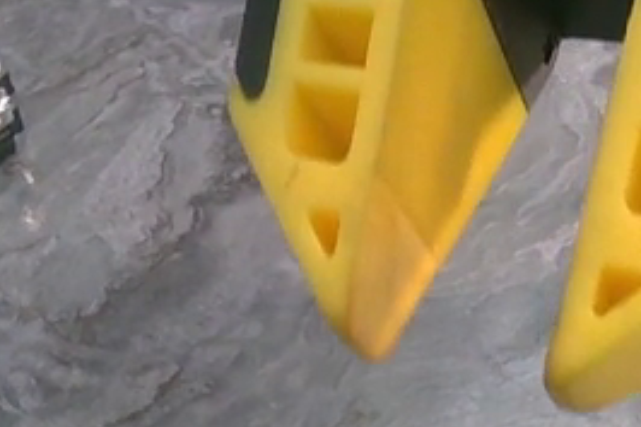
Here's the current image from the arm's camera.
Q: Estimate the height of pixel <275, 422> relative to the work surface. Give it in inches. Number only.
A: 0.0
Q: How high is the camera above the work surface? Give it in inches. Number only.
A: 10.7
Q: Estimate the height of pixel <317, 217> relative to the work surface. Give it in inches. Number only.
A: 7.9
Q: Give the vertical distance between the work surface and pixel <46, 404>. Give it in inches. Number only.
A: 0.0
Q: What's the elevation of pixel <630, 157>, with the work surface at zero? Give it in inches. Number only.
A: 8.4
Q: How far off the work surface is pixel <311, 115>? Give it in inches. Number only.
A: 8.2
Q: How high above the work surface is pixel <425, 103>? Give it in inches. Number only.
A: 8.2
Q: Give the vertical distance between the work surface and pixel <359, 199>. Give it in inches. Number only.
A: 8.0
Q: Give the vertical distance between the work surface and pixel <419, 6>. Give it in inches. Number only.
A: 8.7
